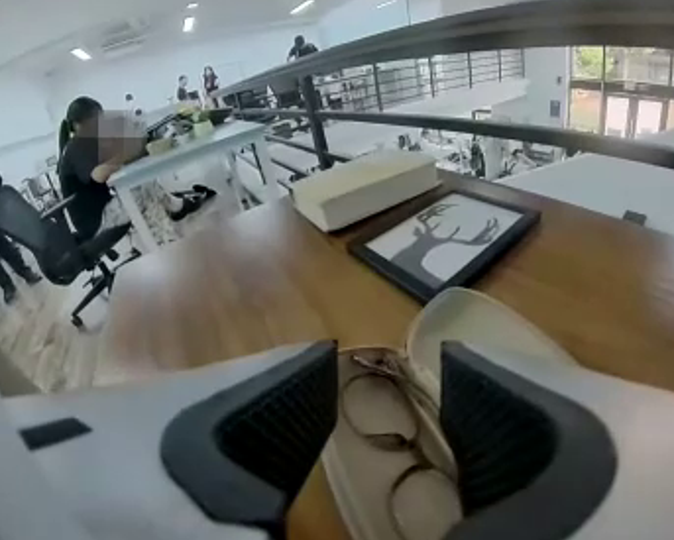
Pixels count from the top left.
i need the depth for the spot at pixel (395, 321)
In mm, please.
approx. 266 mm
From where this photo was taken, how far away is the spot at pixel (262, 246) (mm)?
approx. 438 mm
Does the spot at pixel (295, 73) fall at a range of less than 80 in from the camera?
yes
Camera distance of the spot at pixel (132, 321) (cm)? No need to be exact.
approx. 37 cm
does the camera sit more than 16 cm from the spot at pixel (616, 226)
yes
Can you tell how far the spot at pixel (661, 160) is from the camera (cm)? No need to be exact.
approx. 26 cm
